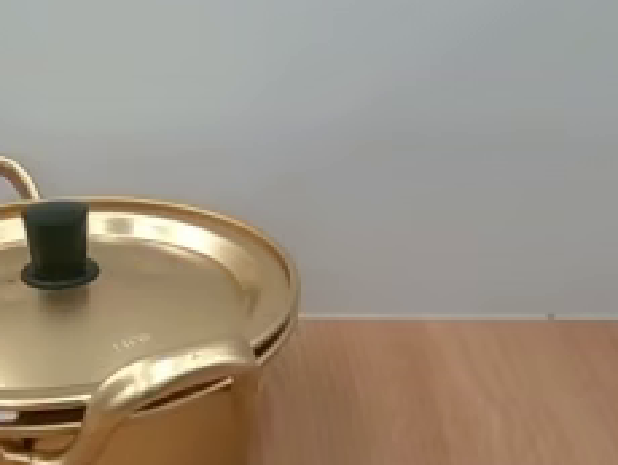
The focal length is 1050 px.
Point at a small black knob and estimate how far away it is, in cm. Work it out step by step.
Position in the image: (55, 227)
Edges: (60, 202), (60, 288)
Apparent size = 288 - 202 = 86 px
Actual size: about 3.0 cm
Distance = focal length * actual size / apparent size = 1050 * 3.0 / 86 = 36.6 cm
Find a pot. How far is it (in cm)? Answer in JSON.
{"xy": [55, 361], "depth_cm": 31.6}
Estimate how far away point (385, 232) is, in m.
0.48
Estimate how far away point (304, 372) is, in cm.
46.0
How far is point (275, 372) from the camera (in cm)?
46.1
